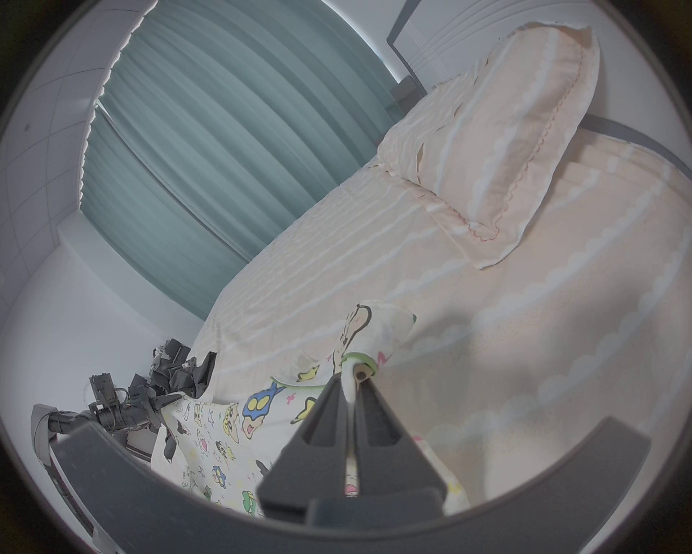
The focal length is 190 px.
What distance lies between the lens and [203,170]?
108.0 centimetres

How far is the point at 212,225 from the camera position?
1370 millimetres

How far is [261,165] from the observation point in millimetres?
1116

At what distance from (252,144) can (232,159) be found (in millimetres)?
188

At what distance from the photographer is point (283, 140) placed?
101.8 centimetres

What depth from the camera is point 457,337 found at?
14.6 cm

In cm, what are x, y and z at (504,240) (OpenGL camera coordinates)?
(17.0, 4.0, -16.1)

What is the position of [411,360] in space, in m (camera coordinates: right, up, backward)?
(0.062, -0.078, -0.162)

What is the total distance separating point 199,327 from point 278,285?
97.66 inches

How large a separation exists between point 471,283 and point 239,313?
0.730 metres

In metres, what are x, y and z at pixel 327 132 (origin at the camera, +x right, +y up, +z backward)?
(-0.120, 0.928, -1.007)

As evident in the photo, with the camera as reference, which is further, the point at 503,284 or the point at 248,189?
the point at 248,189

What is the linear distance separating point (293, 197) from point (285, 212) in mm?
137

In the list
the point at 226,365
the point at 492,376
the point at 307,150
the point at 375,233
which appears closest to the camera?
the point at 492,376

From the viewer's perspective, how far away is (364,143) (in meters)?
1.079

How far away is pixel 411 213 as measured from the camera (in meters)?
0.308

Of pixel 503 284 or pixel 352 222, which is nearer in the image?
pixel 503 284

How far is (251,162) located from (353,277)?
1.311 m

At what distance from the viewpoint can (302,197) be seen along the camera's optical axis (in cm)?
128.0

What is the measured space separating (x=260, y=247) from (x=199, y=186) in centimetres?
73.3

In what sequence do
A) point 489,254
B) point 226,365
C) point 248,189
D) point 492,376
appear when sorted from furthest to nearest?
point 248,189 > point 226,365 > point 489,254 > point 492,376

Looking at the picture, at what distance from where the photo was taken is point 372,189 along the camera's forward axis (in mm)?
515

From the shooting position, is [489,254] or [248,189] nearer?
[489,254]
